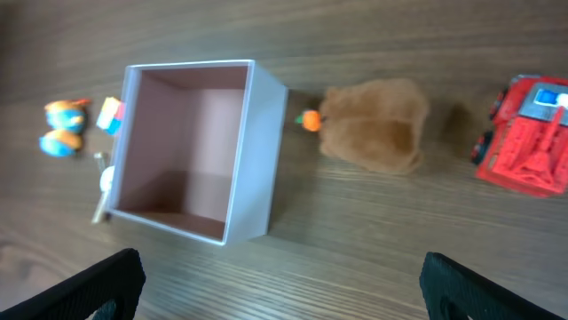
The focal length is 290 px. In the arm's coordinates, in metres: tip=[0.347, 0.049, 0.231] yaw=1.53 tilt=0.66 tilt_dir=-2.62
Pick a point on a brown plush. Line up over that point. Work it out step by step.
Brown plush: at (374, 111)
Going straight down, the gripper lands at: (366, 215)
Error right in the picture ≈ 0.018 m
Error up in the picture ≈ 0.092 m
Picture right, in the arm's axes = (cos(yaw), sin(yaw)) = (cos(1.53), sin(1.53)) = (0.041, 0.999)
Picture up, in the arm's axes = (-sin(yaw), cos(yaw)) = (-0.999, 0.041)
Move = error right · picture right + error up · picture up = 0.018 · (0.041, 0.999) + 0.092 · (-0.999, 0.041) = (-0.091, 0.022) m
New position = tip + move = (0.347, 0.049) + (-0.091, 0.022) = (0.256, 0.071) m
Length of the move = √((-0.091)² + 0.022²) = 0.094 m
Lined up before moving (within 0.02 m)? 0.094 ≥ 0.02, so no
